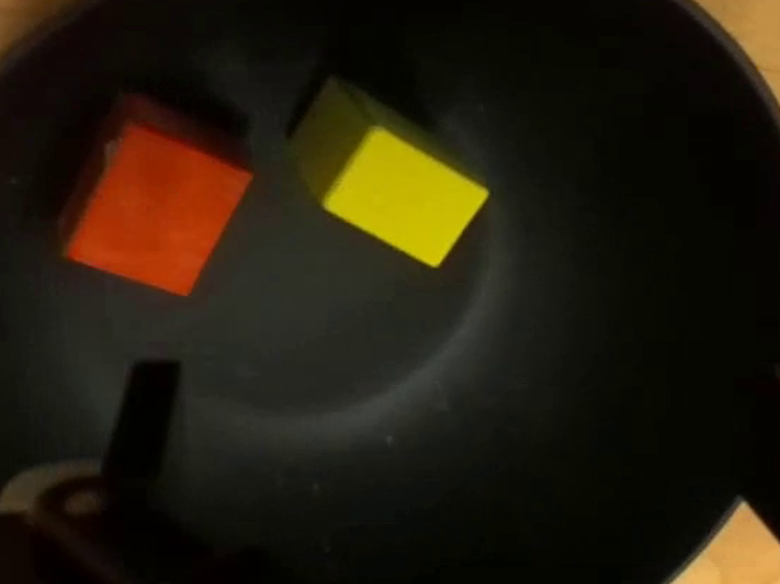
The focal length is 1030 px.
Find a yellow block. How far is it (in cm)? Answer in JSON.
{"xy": [398, 192], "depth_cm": 19.3}
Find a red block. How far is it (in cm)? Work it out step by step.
Pixel: (162, 206)
Opposite edges: (120, 276), (189, 137)
Span in the image = √((189 − 120)² + (276 − 137)²) = 155 px
Real span ≈ 3.2 cm
Distance = focal length × real span / span in the image = 1030 × 3.2 / 155 = 21.3 cm
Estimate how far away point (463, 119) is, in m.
0.220
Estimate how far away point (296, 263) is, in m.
0.236
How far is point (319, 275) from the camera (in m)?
0.238
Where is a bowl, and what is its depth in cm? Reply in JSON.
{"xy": [608, 223], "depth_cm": 21.7}
